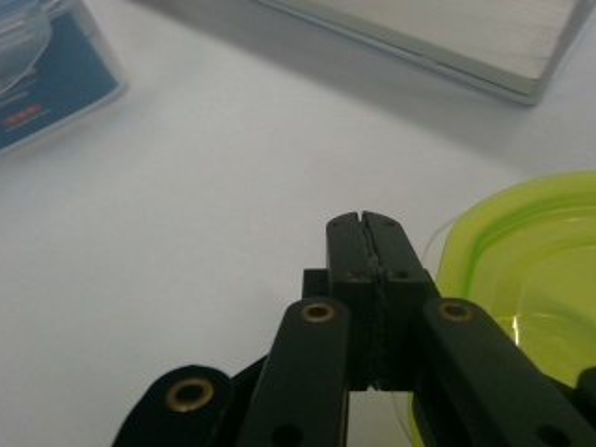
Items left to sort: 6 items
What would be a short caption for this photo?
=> Robot gripper above a white table
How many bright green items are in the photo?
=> one
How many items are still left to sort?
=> 6 items
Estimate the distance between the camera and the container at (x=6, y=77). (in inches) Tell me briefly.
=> 7.8 inches or so.
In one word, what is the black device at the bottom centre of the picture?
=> gripper
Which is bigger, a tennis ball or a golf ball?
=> a tennis ball
